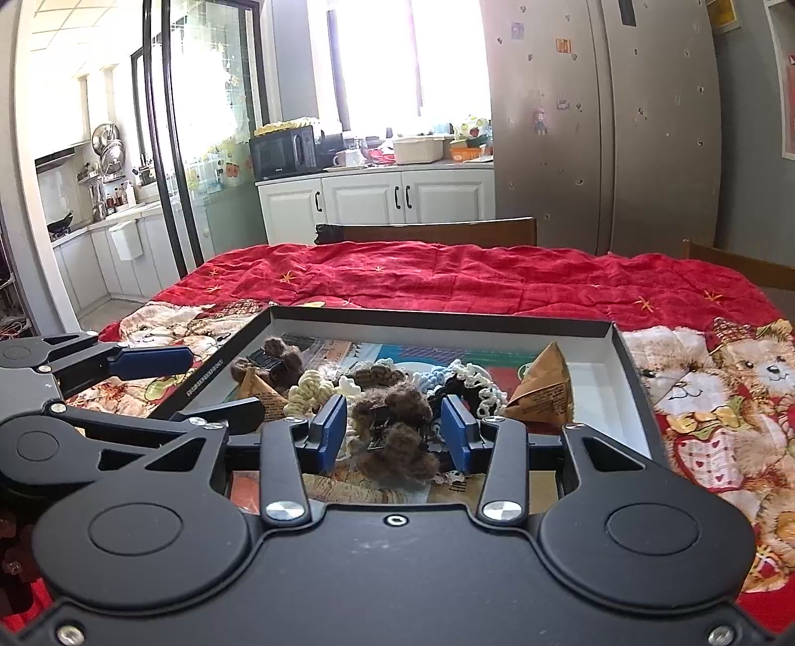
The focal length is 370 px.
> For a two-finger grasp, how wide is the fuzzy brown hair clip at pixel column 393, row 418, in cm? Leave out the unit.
3.8
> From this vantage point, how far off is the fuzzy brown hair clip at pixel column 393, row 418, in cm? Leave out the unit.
19.5
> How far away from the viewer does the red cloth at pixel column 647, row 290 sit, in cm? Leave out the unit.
37.8
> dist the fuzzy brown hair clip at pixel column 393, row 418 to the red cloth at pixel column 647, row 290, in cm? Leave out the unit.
36.9
